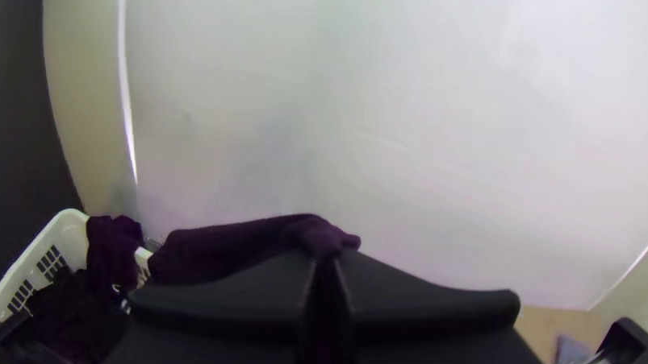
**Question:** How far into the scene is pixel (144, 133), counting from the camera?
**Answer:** 62.8 centimetres

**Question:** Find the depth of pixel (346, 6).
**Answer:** 39.7 centimetres

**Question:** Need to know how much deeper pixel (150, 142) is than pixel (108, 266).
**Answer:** 20.2 centimetres

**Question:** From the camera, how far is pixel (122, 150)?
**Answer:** 68.9 centimetres

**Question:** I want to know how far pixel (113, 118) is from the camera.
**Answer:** 62.9 centimetres

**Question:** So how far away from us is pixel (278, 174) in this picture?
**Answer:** 60.5 centimetres

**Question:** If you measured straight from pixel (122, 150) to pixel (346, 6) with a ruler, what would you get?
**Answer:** 74.6 centimetres

